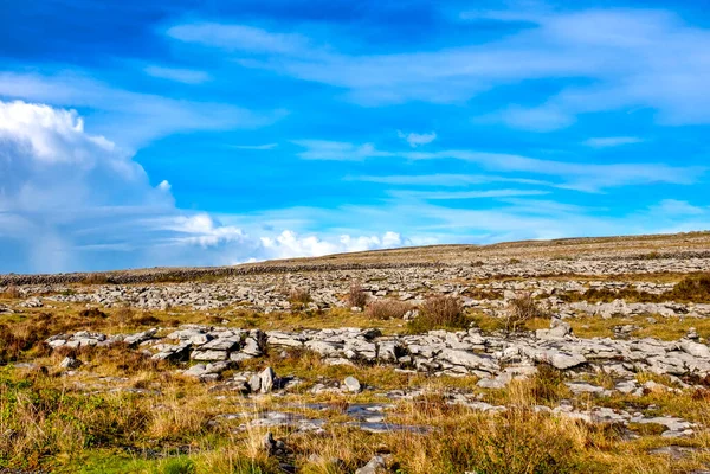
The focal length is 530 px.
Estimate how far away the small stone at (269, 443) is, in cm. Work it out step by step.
Edge pixels: (269, 431), (269, 453)
Real size ≈ 31.3 cm
Size in pixels = 453 − 431 = 22 px
Distance = focal length × real size ÷ size in pixels = 530 × 31.3 ÷ 22 = 754.0 cm
